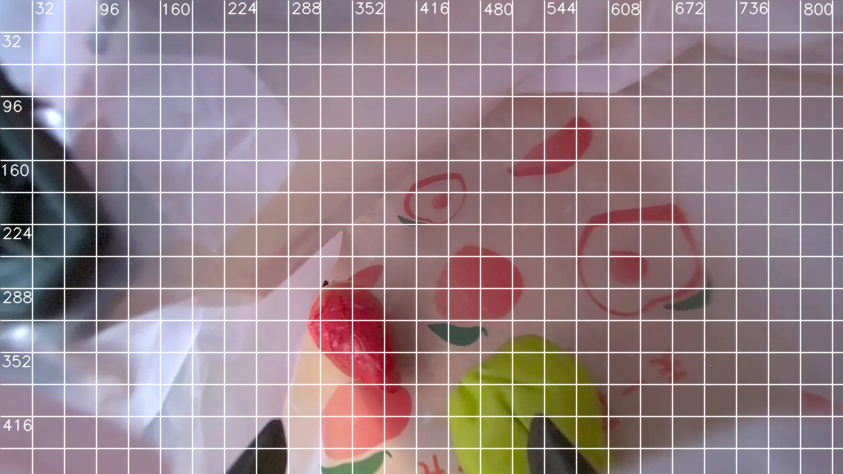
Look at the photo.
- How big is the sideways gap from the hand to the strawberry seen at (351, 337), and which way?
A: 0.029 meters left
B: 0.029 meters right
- A
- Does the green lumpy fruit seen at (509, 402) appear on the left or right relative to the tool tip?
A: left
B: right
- B
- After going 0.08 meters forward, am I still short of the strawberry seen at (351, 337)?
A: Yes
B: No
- A
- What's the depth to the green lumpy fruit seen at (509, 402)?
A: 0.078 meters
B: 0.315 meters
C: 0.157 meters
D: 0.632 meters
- C
